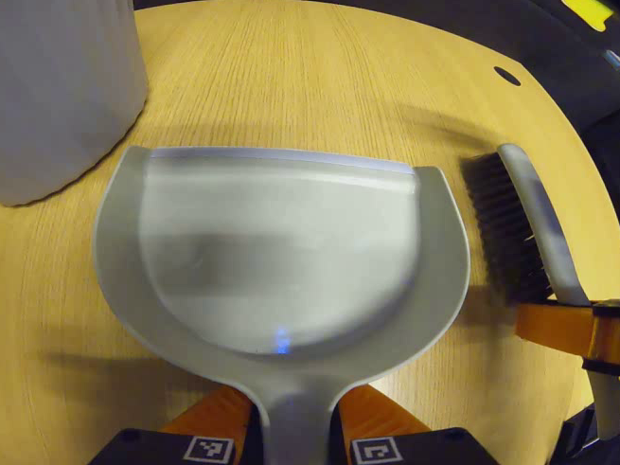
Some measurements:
- From this vantage point, how far off is the pale grey plastic dustpan at (279, 252)?
- Seen from the camera, the pale grey plastic dustpan at (279, 252) lies at a depth of 16 cm.
- Give me the range from the camera to the spot at (307, 92).
- The spot at (307, 92) sits 22 cm from the camera.
- Need depth of the spot at (174, 153) from the camera.
- From the viewpoint of this photo, the spot at (174, 153) is 16 cm away.
- Find which of the spot at (357, 351) and the spot at (476, 348) lies farther from the camera.
- Between the spot at (357, 351) and the spot at (476, 348), the one lying at greater depth is the spot at (476, 348).
- In this picture, how far from the camera is the spot at (75, 280)?
- The camera depth at the spot at (75, 280) is 14 cm.
- Distance of the spot at (107, 409) from the lens?
- In camera coordinates, the spot at (107, 409) has a depth of 12 cm.
- Quick one: depth of the spot at (349, 312)?
- Judging by eye, the spot at (349, 312) is 15 cm from the camera.
- what is distance between the spot at (357, 351) and the spot at (307, 92)
- The distance from the spot at (357, 351) to the spot at (307, 92) is 21 cm.
